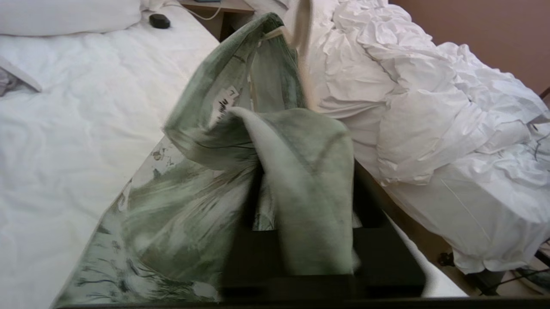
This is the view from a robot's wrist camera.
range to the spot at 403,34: 119.0 centimeters
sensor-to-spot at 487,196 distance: 80.6 centimeters
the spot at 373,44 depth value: 108.2 centimeters
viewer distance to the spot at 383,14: 133.7 centimeters
